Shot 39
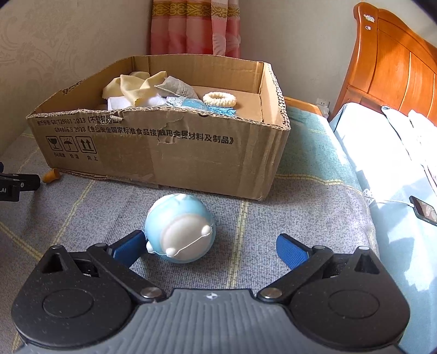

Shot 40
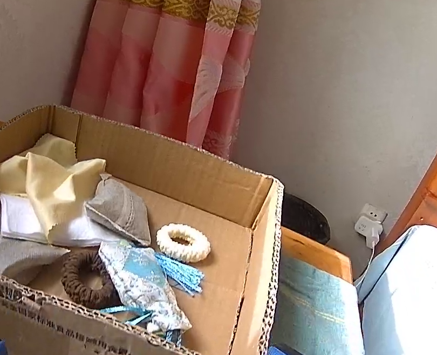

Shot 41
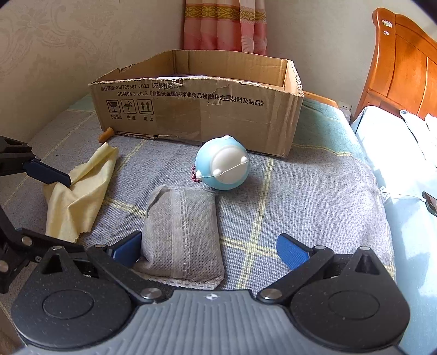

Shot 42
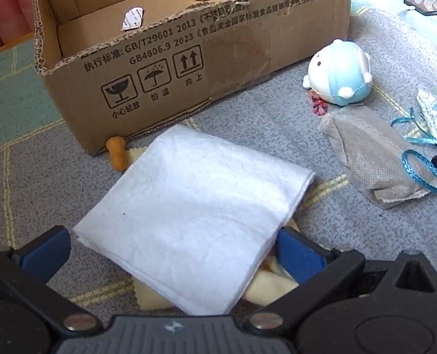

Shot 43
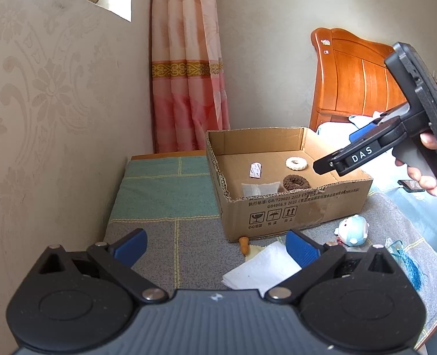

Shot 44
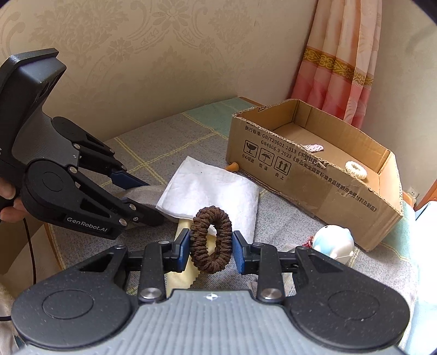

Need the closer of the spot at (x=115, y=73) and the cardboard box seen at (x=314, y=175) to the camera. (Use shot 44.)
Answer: The cardboard box seen at (x=314, y=175), I think.
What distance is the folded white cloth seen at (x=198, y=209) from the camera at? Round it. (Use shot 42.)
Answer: Roughly 16 cm from the viewpoint.
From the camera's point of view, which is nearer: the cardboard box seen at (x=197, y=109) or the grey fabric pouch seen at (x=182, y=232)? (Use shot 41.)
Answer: It's the grey fabric pouch.
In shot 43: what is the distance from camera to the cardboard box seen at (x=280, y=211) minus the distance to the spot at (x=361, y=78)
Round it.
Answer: I'd say -80 cm.
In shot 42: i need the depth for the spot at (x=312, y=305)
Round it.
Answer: I'd say 7 cm.
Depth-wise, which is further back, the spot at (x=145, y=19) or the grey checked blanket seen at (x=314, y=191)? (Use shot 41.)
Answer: The spot at (x=145, y=19) sits farther back.
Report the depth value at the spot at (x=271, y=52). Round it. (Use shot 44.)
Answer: It's 53 cm away.
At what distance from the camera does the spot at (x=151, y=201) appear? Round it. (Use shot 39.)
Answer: 17 cm or so.
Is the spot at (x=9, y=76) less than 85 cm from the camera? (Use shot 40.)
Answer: yes
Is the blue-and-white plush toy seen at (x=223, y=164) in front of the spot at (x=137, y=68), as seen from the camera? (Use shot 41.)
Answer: yes
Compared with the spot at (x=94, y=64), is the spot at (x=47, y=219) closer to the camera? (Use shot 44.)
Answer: yes
